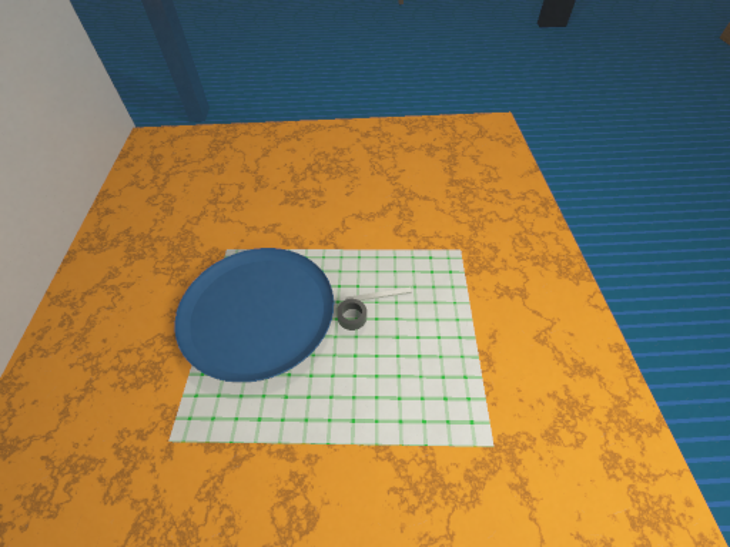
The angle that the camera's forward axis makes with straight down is 37 degrees.
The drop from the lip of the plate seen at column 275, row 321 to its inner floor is 1.5cm.
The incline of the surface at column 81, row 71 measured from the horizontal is 90 degrees.
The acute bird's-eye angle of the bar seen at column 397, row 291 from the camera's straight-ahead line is 81 degrees.
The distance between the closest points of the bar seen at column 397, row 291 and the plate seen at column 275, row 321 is 2.3cm.
